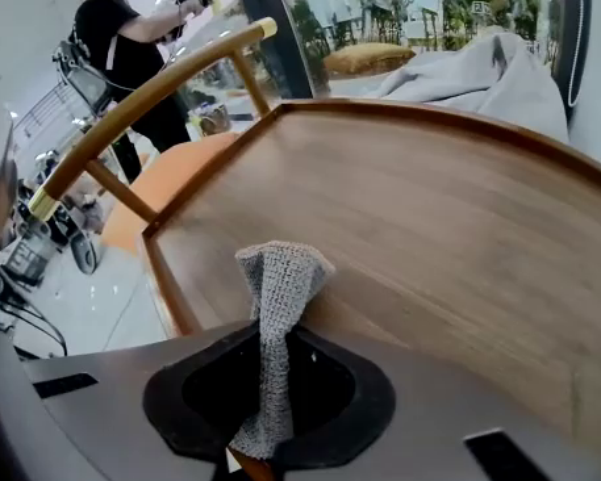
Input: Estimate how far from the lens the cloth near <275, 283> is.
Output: ~9.4 cm
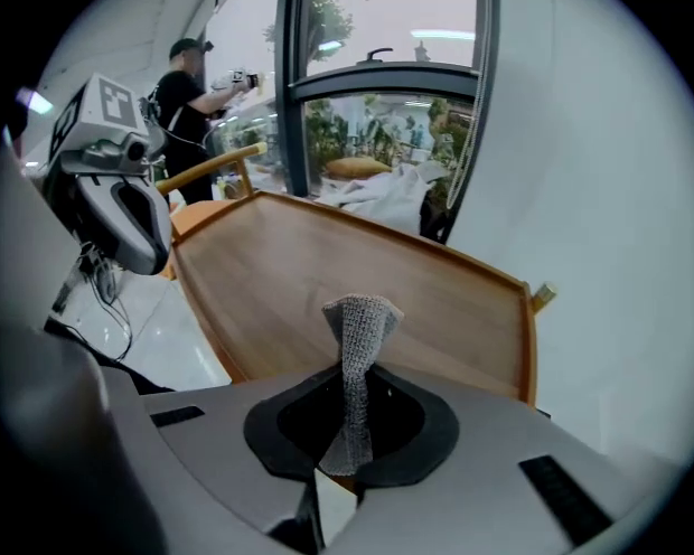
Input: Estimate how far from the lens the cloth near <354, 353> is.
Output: ~8.8 cm
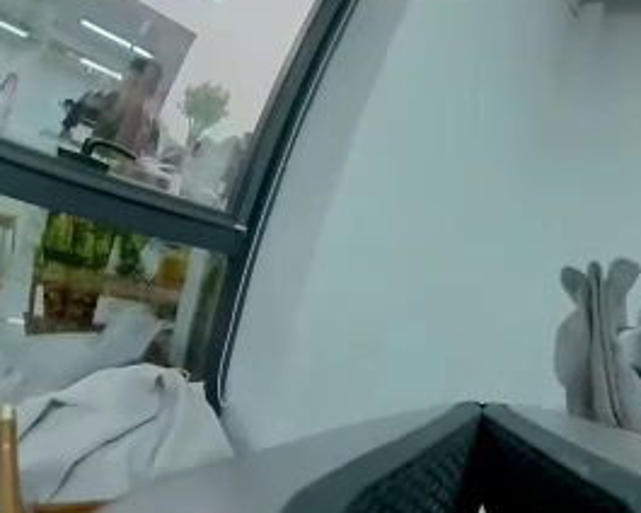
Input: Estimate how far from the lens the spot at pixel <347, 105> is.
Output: ~86.5 cm
